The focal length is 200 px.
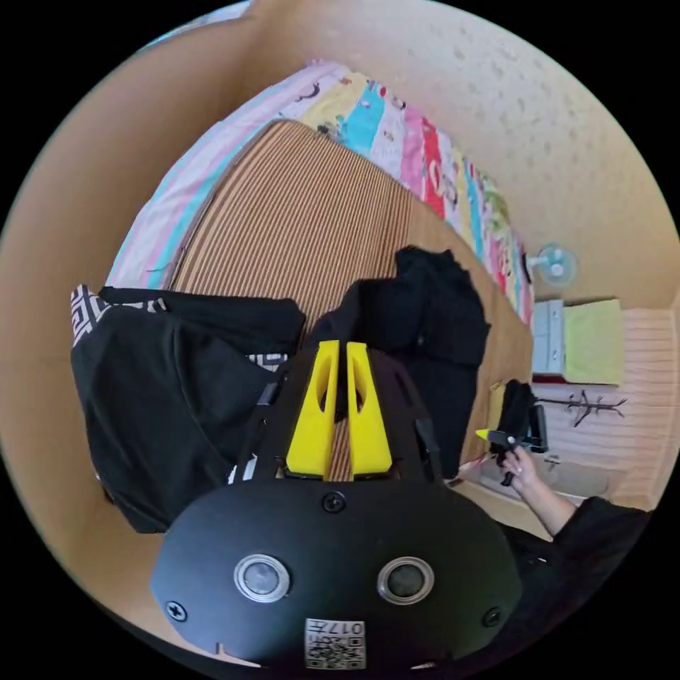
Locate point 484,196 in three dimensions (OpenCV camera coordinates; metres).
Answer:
(0.873, -0.929, 0.828)

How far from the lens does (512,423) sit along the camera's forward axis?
2.378 feet

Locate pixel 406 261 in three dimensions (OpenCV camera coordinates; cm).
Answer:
(15.8, -21.2, 45.6)

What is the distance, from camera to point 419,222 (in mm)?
518

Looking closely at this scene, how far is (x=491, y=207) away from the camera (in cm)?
83.0

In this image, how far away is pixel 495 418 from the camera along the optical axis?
761 mm

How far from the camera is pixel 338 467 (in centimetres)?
39.7

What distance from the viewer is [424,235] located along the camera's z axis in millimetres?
528

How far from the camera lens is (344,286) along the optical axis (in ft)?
1.300

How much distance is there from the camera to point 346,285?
15.66 inches

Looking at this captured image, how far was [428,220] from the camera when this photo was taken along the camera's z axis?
1.767 feet
